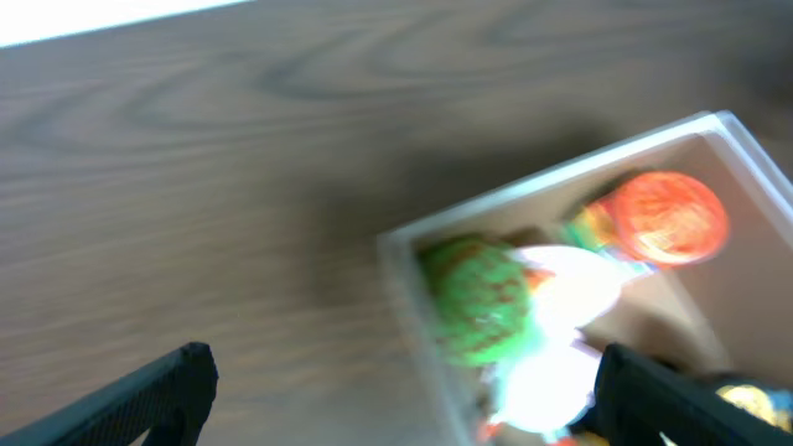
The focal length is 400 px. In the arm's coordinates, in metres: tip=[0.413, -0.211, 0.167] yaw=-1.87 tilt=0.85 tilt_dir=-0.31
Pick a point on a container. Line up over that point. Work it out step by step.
Container: at (700, 315)
Spot straight below the gripper: (391, 382)
Gap right in the image: about 0.201 m
Gap up in the image: about 0.043 m
Image right, in the arm's axes = (cos(yaw), sin(yaw)) = (cos(-1.87), sin(-1.87)) = (-0.295, -0.956)
Image up, in the arm's axes = (-sin(yaw), cos(yaw)) = (0.956, -0.295)
Move = gap right * image right + gap up * image up = 0.201 * (-0.295, -0.956) + 0.043 * (0.956, -0.295) = (-0.018, -0.205) m
Goal = tip + move = (0.413, -0.211) + (-0.018, -0.205) = (0.395, -0.416) m
Length of the move = sqrt((-0.018)^2 + (-0.205)^2) = 0.206 m
Lined up already (within 0.02 m)? 0.206 >= 0.02, so no
